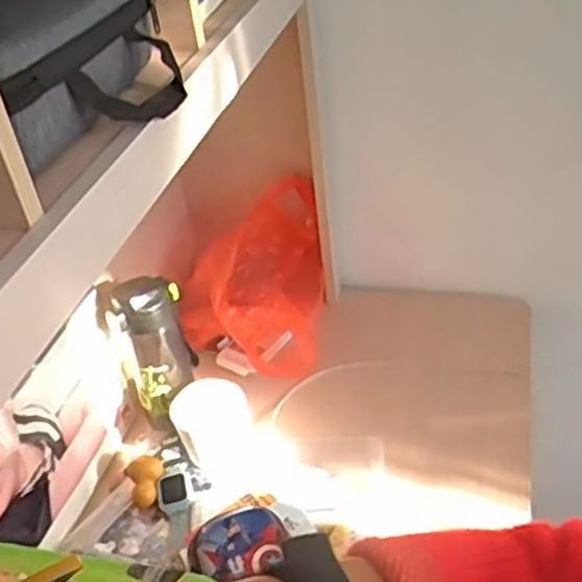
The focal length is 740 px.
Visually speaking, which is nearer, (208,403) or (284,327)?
(208,403)

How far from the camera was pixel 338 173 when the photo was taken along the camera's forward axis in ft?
4.596

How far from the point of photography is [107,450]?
95.8cm

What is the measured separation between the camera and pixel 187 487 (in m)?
0.890

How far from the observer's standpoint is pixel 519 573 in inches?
12.49

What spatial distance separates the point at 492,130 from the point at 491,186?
9.6cm

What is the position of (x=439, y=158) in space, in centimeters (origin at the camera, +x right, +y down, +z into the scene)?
(24.6, -21.9, 123.5)

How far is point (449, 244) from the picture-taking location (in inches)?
52.39

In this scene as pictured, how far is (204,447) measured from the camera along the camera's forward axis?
0.890 meters

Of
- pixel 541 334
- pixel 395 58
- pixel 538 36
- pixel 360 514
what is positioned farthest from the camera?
pixel 541 334

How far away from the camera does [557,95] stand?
3.312 ft

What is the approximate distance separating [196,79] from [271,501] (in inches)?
19.53

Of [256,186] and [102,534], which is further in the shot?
[256,186]

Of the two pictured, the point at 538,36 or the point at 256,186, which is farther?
the point at 256,186

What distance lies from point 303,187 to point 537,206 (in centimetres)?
35.5

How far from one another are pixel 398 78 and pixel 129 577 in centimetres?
91.6

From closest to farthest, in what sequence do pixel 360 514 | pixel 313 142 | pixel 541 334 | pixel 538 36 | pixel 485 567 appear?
1. pixel 485 567
2. pixel 360 514
3. pixel 538 36
4. pixel 313 142
5. pixel 541 334

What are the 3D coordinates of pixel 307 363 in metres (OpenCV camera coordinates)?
(0.023, 0.100, 1.024)

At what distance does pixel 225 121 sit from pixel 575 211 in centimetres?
51.1

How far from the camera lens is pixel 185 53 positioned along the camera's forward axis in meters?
0.640

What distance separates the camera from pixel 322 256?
1.126m

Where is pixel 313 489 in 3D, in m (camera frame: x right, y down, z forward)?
(0.027, 0.236, 0.881)

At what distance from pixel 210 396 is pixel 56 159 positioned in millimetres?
461
